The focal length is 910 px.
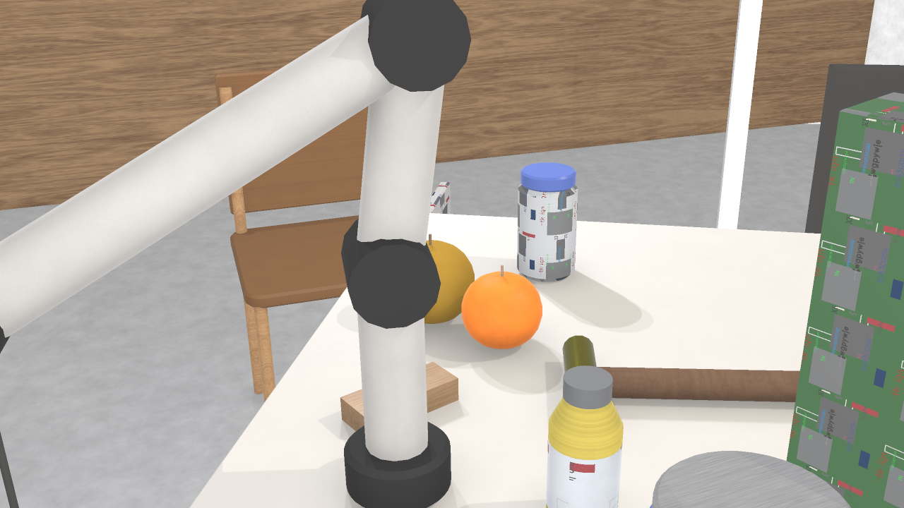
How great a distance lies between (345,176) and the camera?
227.6 cm

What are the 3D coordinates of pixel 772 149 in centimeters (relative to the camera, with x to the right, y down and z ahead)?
(157.0, -51.0, 443.5)

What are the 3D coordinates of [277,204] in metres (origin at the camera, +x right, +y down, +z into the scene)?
(-0.434, -0.123, 2.249)

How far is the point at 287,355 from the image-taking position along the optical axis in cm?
260.7

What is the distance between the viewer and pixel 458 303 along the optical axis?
2.728 feet

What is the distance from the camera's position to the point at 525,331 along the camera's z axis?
2.576ft

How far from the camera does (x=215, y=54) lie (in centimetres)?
383.1

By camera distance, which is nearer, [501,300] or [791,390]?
[791,390]

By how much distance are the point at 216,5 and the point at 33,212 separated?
1.149 m

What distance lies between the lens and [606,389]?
54.4 cm

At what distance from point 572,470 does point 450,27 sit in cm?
27.4

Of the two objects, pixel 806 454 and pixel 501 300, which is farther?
pixel 501 300

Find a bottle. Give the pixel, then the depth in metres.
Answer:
(585, 443), 0.546 metres

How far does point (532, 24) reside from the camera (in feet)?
13.809

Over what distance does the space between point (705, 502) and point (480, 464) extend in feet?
0.952

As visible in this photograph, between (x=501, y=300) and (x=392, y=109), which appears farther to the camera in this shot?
(x=501, y=300)

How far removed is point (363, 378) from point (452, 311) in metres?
0.249

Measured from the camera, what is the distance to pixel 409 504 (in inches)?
23.53
